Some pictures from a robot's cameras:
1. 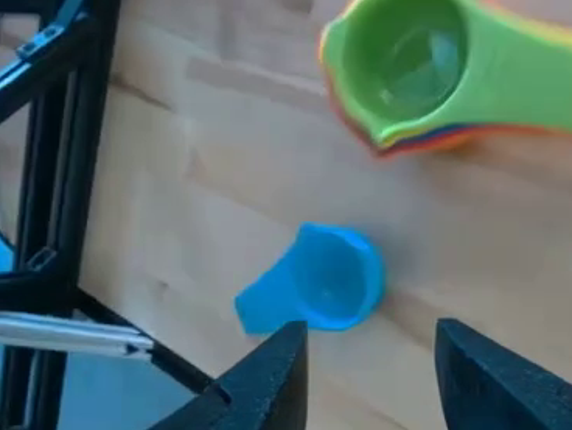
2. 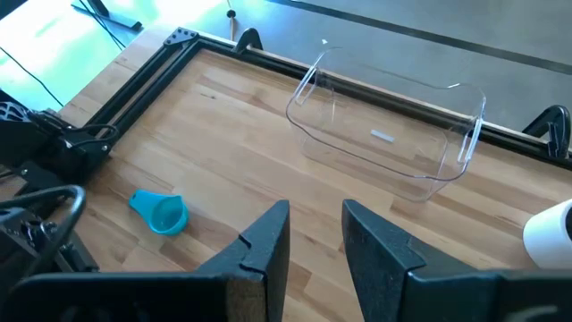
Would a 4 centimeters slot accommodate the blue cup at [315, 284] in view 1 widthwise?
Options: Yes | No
No
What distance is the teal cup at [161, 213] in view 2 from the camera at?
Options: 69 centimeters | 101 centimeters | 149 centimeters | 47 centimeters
47 centimeters
